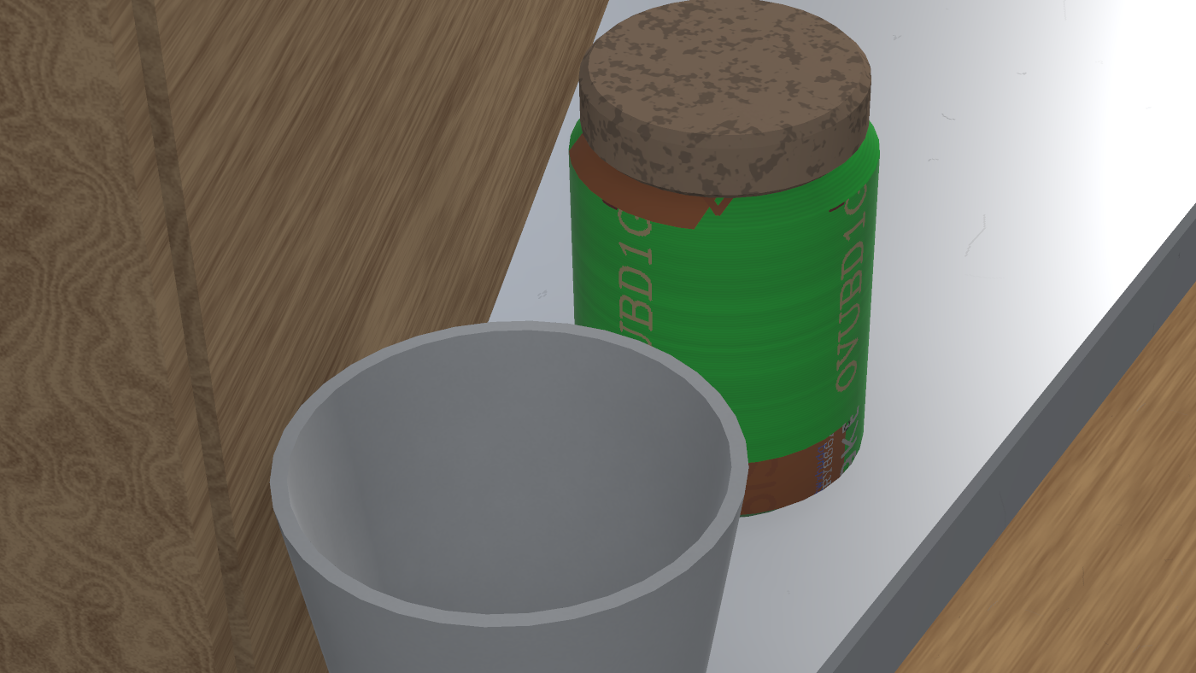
The jar at (735, 220) appears at a camera distance of 48 cm.
In terms of distance to the camera, between the surface at (1174, 455) and the surface at (732, 170) the larger belongs to the surface at (1174, 455).
Straight-line distance, the surface at (145, 368) to the jar at (735, 220): 15 cm.
As for the surface at (617, 63) and the surface at (354, 658), the farther away is the surface at (617, 63).
The direct distance between the surface at (1174, 455) and the surface at (797, 401) works out to 128 cm.
